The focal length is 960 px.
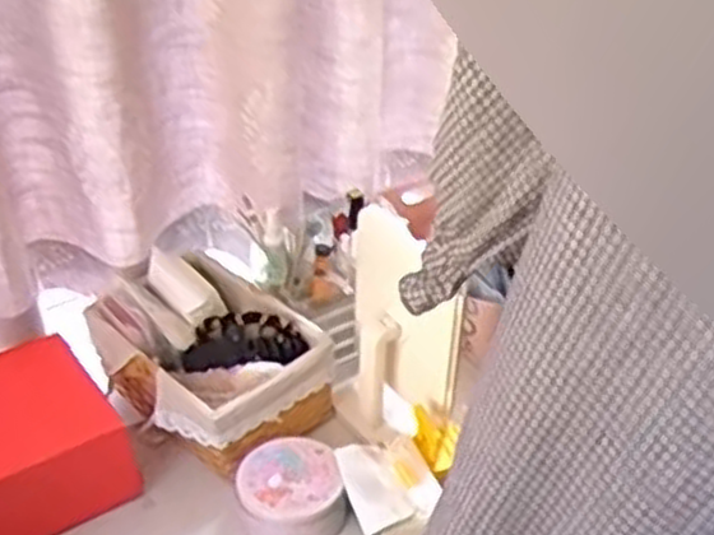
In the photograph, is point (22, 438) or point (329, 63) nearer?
point (22, 438)

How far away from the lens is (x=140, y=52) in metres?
1.231

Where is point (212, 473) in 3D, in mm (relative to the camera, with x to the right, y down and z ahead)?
(-180, 260, 1202)

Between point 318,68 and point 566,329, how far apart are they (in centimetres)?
95.6

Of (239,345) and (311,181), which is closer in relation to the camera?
(239,345)

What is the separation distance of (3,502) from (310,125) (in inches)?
26.25

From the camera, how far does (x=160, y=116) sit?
132.1 cm

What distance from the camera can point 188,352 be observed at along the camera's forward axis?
4.129 ft

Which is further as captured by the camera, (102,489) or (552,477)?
(102,489)

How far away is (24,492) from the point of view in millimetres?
1111

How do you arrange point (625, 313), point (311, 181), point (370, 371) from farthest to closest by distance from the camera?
1. point (311, 181)
2. point (370, 371)
3. point (625, 313)

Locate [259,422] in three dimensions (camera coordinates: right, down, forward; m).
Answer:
(-0.119, 0.193, 1.181)

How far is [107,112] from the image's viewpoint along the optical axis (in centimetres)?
118.3

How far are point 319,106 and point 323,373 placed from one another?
407mm

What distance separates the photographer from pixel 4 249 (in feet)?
3.896

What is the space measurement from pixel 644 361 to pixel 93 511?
0.916 m

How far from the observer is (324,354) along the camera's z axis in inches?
47.95

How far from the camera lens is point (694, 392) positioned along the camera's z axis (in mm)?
409

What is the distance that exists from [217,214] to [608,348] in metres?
1.098

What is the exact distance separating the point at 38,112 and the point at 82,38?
0.510ft

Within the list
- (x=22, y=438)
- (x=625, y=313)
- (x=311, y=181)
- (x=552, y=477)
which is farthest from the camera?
(x=311, y=181)

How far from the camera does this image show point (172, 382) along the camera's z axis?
47.00 inches

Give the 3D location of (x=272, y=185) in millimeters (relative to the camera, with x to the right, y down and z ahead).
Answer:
(-112, -109, 1320)
